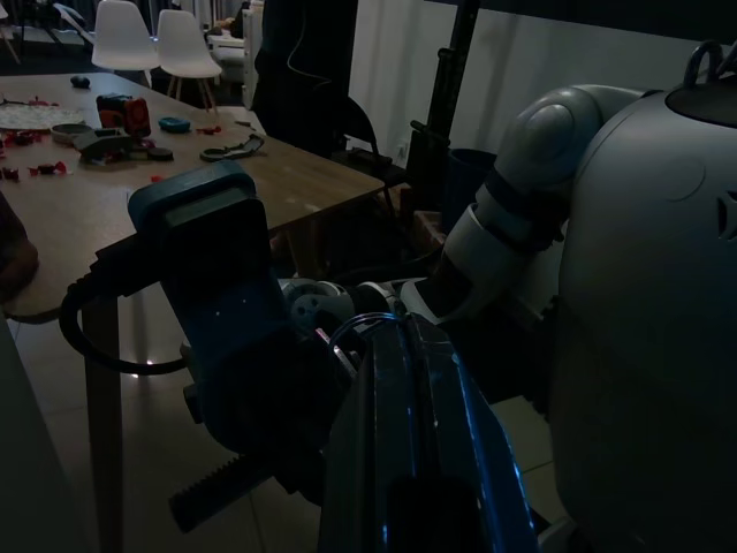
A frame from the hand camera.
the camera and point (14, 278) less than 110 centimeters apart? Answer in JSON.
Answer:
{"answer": true}
